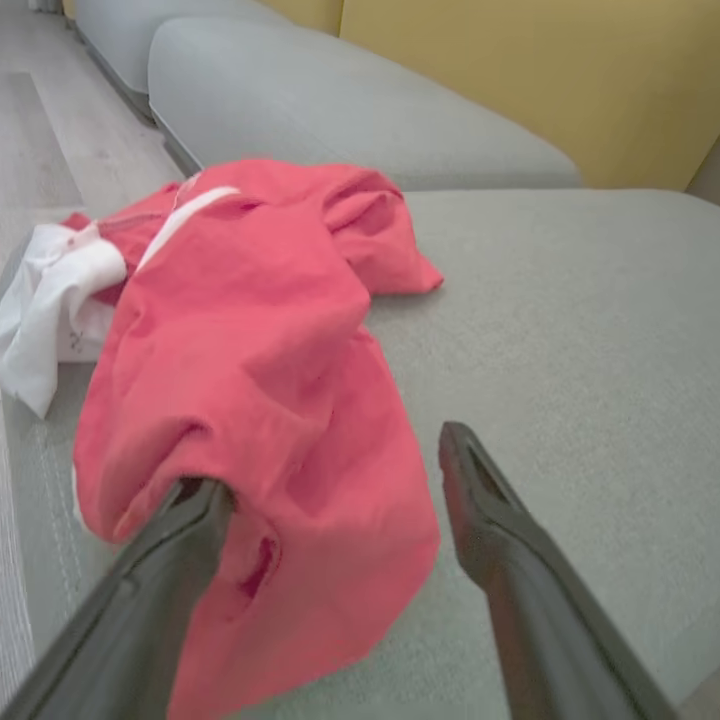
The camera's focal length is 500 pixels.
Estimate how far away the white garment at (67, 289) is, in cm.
28.0
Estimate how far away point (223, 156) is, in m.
1.071
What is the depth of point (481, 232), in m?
0.513
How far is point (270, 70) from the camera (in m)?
0.994
